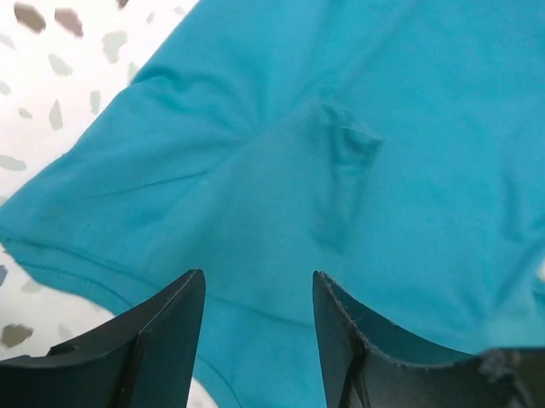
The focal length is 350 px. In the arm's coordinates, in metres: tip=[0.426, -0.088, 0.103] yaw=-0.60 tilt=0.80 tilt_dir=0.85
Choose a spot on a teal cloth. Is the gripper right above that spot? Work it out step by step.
Teal cloth: pixel (371, 142)
Where the gripper would land: (246, 249)
Error right in the image ≈ 0.088 m
Error up in the image ≈ 0.076 m
Image right, in the arm's axes = (cos(yaw), sin(yaw)) = (cos(-0.60), sin(-0.60)) = (0.825, -0.565)
Image up, in the arm's axes = (-sin(yaw), cos(yaw)) = (0.565, 0.825)
Move = error right × image right + error up × image up = 0.088 × (0.825, -0.565) + 0.076 × (0.565, 0.825) = (0.116, 0.013) m
Target = tip + move = (0.426, -0.088) + (0.116, 0.013) = (0.542, -0.075) m
Length of the move = √(0.116² + 0.013²) = 0.117 m
Lined up (within 0.02 m)? 0.117 ≥ 0.02, so no
